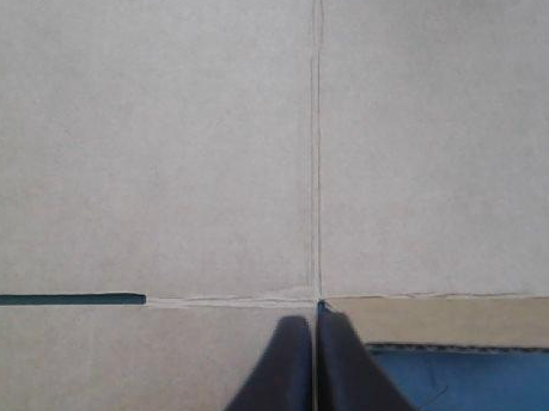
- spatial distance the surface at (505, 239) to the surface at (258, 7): 142 millimeters
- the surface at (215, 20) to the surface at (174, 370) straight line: 145 millimeters
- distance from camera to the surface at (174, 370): 223 millimeters
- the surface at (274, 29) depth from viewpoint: 254 millimeters
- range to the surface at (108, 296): 230 millimeters
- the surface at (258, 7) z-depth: 257 millimeters
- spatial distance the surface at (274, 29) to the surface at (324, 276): 108 millimeters
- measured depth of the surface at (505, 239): 231 millimeters
